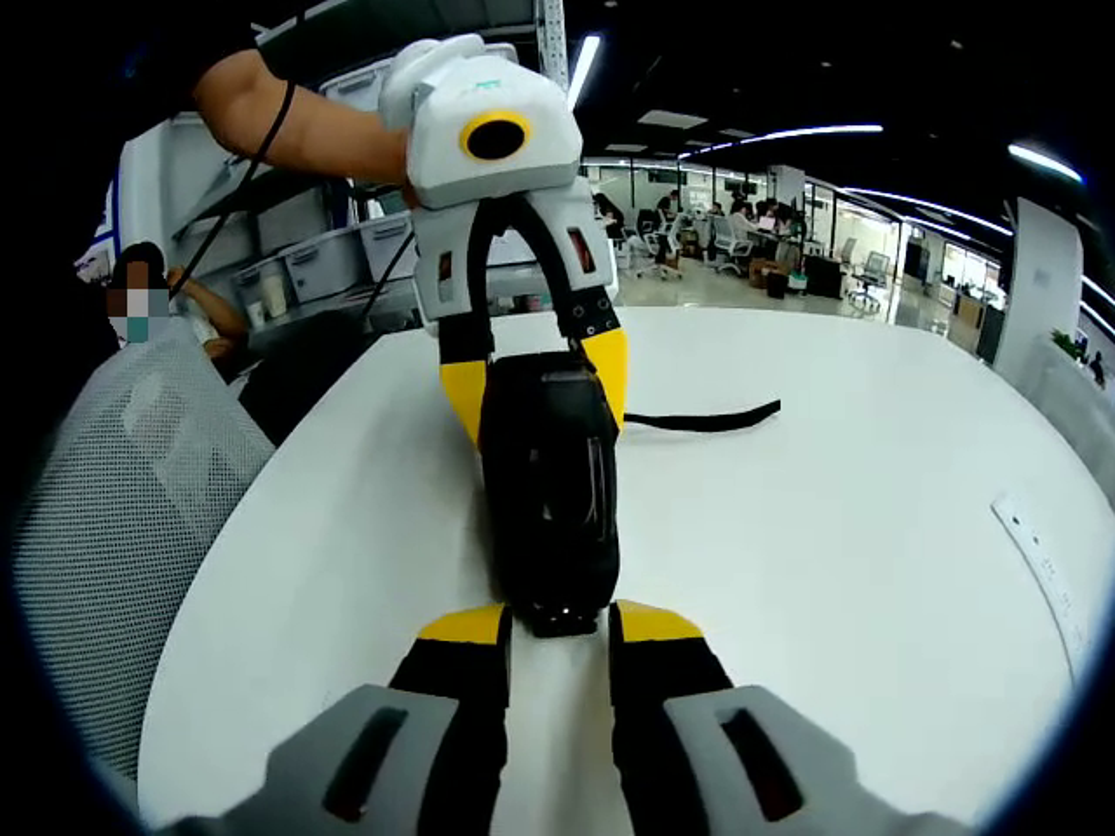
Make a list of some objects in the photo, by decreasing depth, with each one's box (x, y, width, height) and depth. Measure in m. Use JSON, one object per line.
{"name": "white office chair", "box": [711, 216, 42, 59], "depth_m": 4.211}
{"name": "white office chair", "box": [636, 212, 47, 68], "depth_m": 4.038}
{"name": "cardboard box", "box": [749, 258, 40, 31], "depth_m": 3.733}

